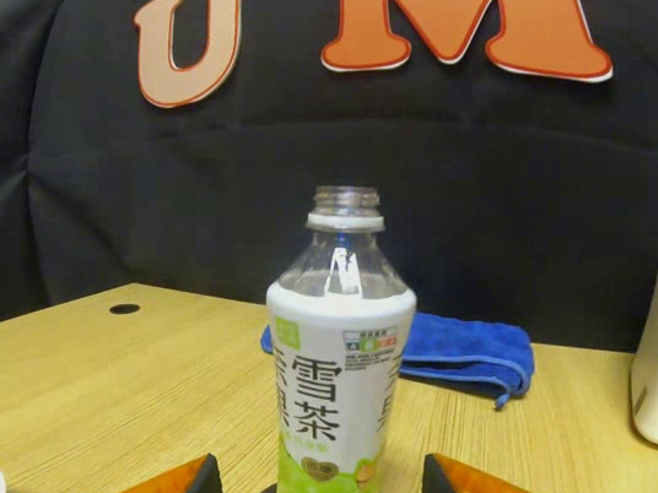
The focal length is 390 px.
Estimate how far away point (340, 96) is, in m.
0.417
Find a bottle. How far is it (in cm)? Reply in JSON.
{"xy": [339, 299], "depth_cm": 12.7}
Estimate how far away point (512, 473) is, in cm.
23.5
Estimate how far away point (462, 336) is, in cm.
40.6
